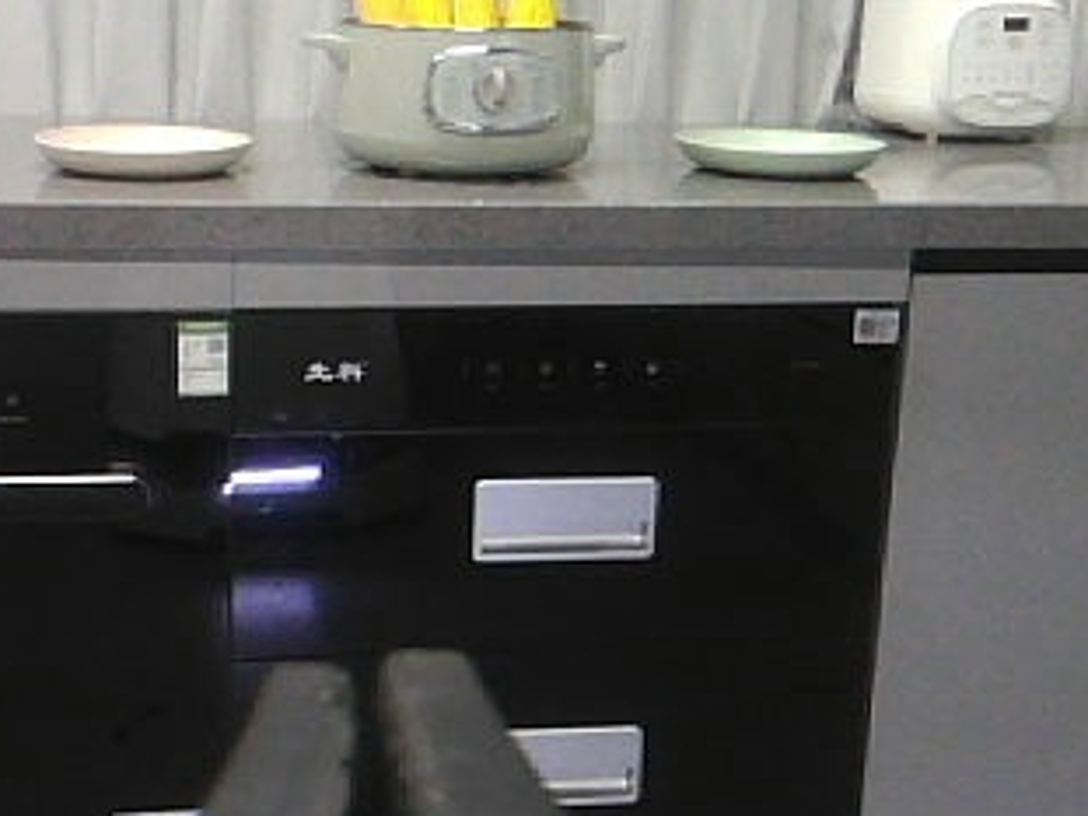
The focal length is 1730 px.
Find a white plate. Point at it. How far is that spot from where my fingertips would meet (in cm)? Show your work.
Where the fingertips would meet: at (372, 768), depth ≈ 12.0 cm
White plate: at (92, 148), depth ≈ 158.3 cm
Forward = object depth - fingertip depth = 158.3 - 12.0 = 146.3 cm
Right of the fingertips ≈ -25.3 cm
Down from the fingertips ≈ -20.0 cm
Total distance = √(forward² + right² + down²) = √(146.3² + (-25.3)² + (-20.0)²) = 149.8 cm
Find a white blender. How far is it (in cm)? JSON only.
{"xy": [963, 29], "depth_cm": 189.4}
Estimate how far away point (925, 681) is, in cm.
160.4
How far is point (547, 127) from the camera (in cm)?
152.9
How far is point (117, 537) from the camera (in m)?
1.454
